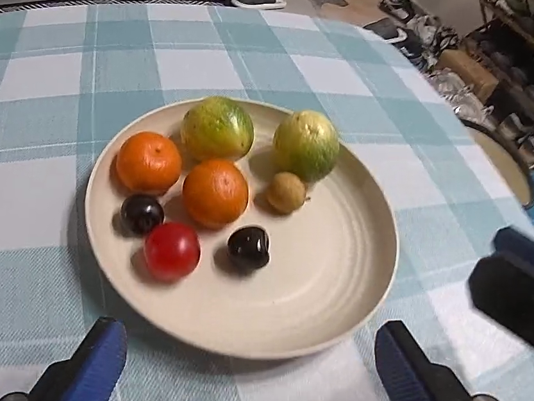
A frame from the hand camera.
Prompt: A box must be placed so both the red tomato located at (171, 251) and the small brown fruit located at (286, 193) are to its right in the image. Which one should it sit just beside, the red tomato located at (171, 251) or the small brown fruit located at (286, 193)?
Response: the red tomato

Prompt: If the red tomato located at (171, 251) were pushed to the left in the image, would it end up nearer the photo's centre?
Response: no

